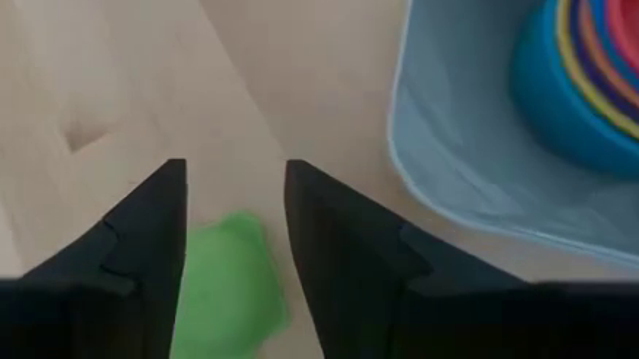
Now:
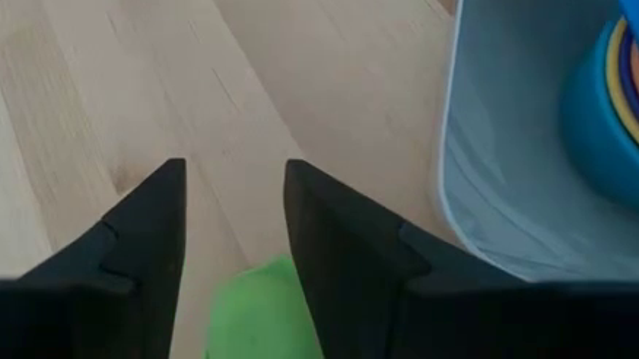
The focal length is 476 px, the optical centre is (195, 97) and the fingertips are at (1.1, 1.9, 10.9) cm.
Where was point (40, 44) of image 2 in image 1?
out of view
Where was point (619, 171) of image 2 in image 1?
[563, 122]
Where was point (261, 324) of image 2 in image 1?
[215, 279]
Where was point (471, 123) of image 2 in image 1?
[426, 79]
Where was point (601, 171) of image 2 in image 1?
[547, 124]
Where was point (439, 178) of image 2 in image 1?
[390, 134]
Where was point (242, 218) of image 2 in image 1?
[199, 175]
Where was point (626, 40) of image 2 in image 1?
out of view
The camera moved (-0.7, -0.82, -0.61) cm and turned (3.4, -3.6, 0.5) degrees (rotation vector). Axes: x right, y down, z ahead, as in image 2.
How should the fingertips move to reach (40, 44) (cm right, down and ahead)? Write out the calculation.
In image 1: out of view, so can't triangulate
Depth by eye: about 29.6 cm
Right of the camera = (x - centre x) * depth / focal length = (40 - 195) * 29.6 / 476 = -9.6 cm
Down from the camera = (y - centre y) * depth / focal length = (44 - 97) * 29.6 / 476 = -3.3 cm
From the fingertips = (right, down, depth) - fingertips = (-9.6, -3.3, 29.6) - (1.1, 1.9, 10.9) = (-10.7, -5.2, 18.7) cm
If I closed now, would that point be between the fingertips? no
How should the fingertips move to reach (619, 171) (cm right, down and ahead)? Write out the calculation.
In image 1: (563, 122)
Lens distortion: small
Without the rotation = (563, 122) rotated by (-3.4, 3.6, -0.5) degrees = (616, 149)
Disparity in y = 149 - 171 = -22 px
Pixels from centre = 149 - 97 = 52 px
Depth = (focal length * move down - pixels from centre * move ahead) / disparity = (476 * (-0.82) - 52 * (-0.61)) / (-22) = (-390.32 - (-31.72)) / (-22) = -358.6 / (-22) = 16.3 cm
Right of the camera: about 14.7 cm
Down from the camera: about 2.6 cm
From the fingertips = (right, down, depth) - fingertips = (14.7, 2.6, 16.3) - (1.1, 1.9, 10.9) = (13.6, 0.7, 5.4) cm
If I closed now, would that point be between the fingertips? no
